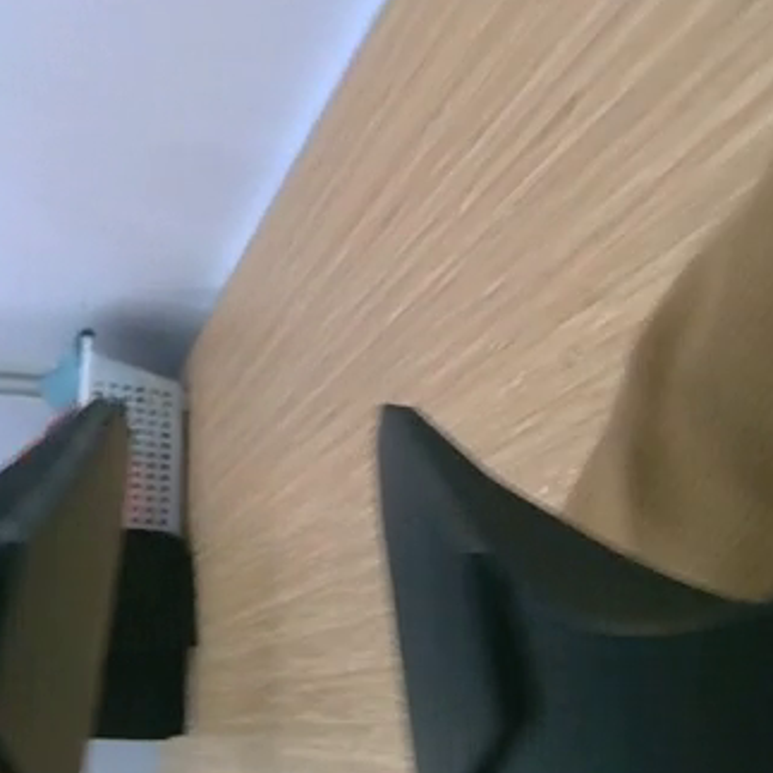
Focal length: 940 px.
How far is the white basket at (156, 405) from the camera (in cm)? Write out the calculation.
True size ≈ 15.2 cm
Edges: (131, 367), (131, 527)
Size in pixels = 527 - 367 = 160 px
Distance = focal length · true size / size in pixels = 940 · 15.2 / 160 = 89.3 cm
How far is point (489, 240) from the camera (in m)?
0.360
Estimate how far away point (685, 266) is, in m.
0.248
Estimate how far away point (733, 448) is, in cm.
22.0
